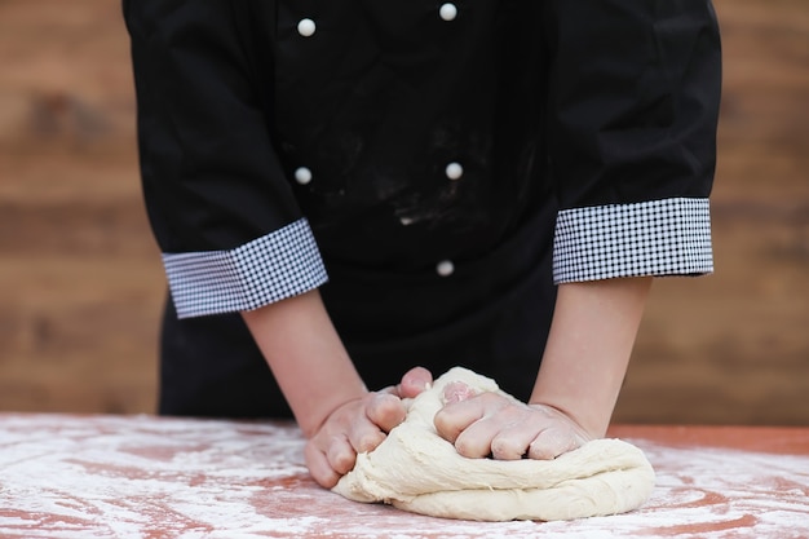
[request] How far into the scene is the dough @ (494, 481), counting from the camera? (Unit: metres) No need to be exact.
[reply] Looks like 1.23 m.
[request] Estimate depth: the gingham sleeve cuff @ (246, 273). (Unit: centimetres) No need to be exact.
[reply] Around 140 cm.
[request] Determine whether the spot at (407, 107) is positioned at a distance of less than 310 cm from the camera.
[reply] Yes
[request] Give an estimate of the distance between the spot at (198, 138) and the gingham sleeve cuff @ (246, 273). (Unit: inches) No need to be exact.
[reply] Looks like 5 in.
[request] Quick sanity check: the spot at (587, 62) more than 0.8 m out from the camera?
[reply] Yes
